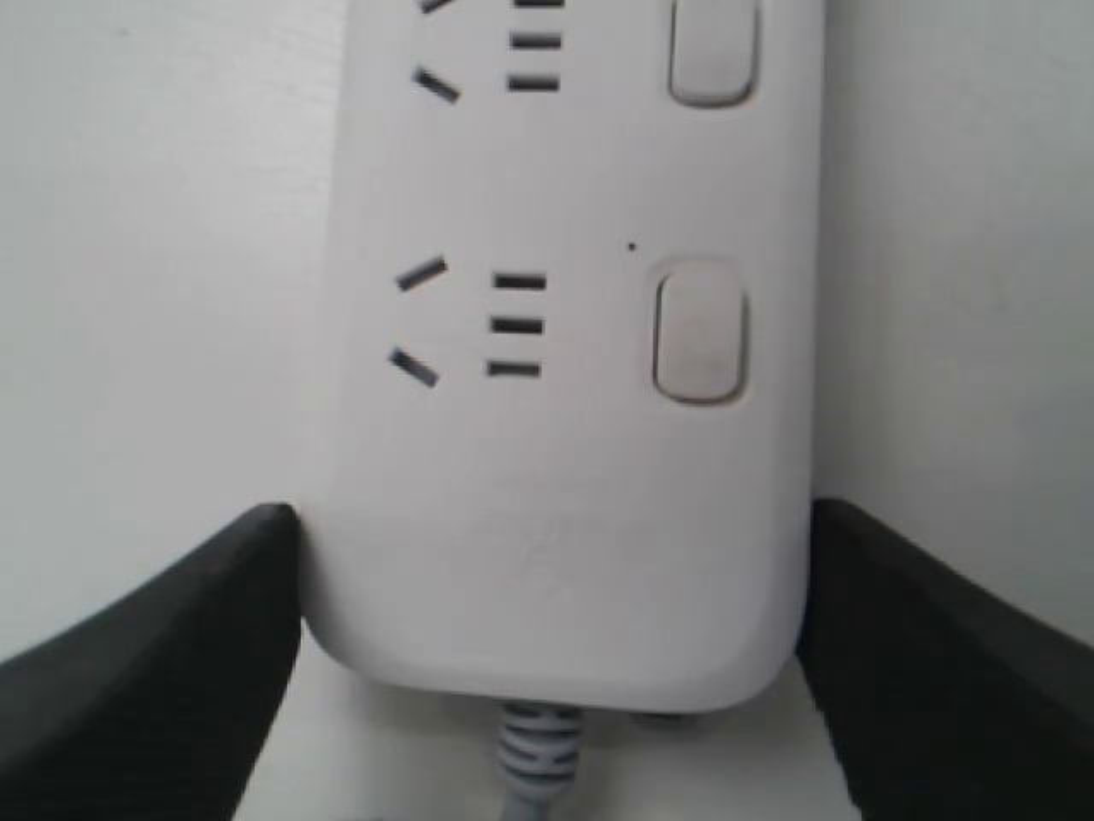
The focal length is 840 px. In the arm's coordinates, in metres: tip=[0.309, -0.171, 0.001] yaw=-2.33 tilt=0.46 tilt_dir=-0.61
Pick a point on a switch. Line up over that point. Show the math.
Switch: at (711, 29)
Going straight down, the gripper lands at: (555, 597)
Gap right in the picture ≈ 0.022 m
Gap up in the picture ≈ 0.080 m
Picture right, in the arm's axes = (cos(yaw), sin(yaw)) = (cos(-2.33), sin(-2.33)) = (-0.688, -0.725)
Picture up, in the arm's axes = (-sin(yaw), cos(yaw)) = (0.725, -0.688)
Move = gap right · picture right + gap up · picture up = 0.022 · (-0.688, -0.725) + 0.080 · (0.725, -0.688) = (0.043, -0.071) m
Target = tip + move = (0.309, -0.171) + (0.043, -0.071) = (0.352, -0.242) m
Distance to move = √(0.043² + (-0.071)²) = 0.083 m
Lined up already (within 0.02 m)? 0.083 ≥ 0.02, so no
